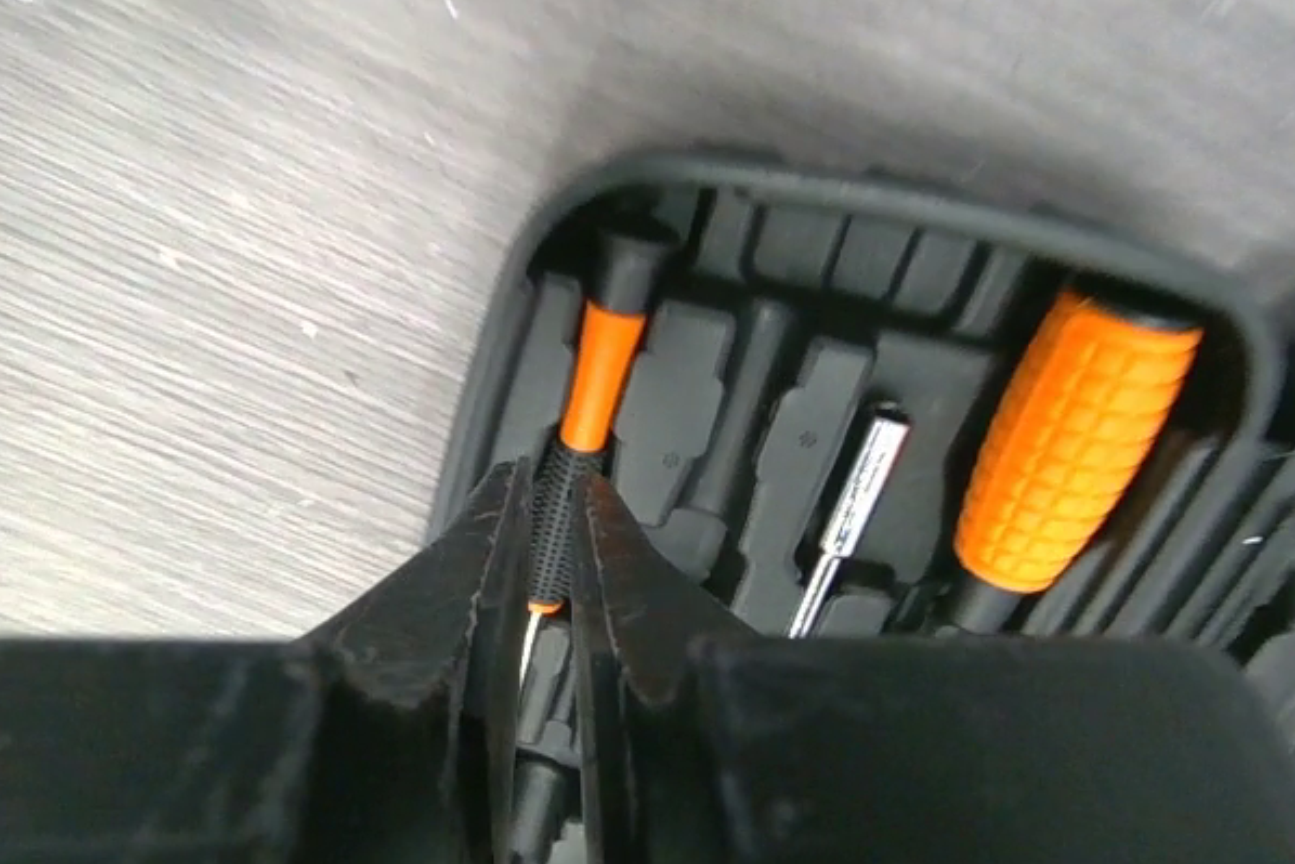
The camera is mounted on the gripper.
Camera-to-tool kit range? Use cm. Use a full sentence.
The camera depth at the tool kit is 19.3 cm.
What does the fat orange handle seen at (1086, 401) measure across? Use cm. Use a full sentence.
To fit around the fat orange handle seen at (1086, 401), the fingers should spread 2.6 cm.
